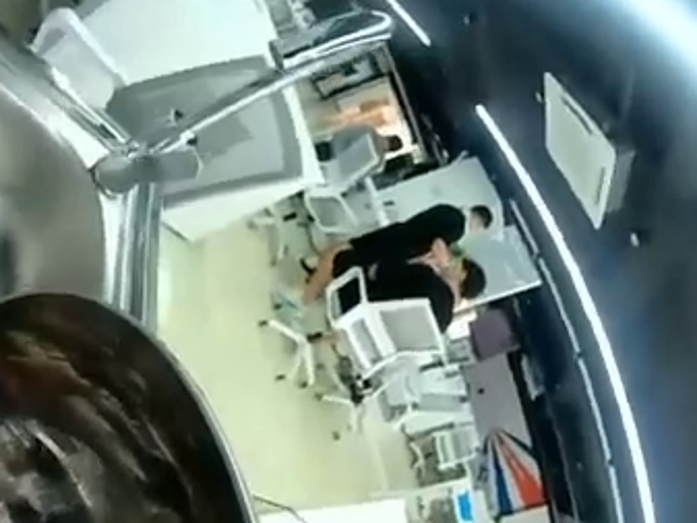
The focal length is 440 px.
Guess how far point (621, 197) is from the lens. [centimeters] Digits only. 275.9
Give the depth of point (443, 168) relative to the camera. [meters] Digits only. 4.958
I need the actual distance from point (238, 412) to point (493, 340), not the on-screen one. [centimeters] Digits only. 230.2
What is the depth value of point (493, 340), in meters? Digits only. 3.479
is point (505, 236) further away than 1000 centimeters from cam No.
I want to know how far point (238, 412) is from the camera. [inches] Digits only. 77.6
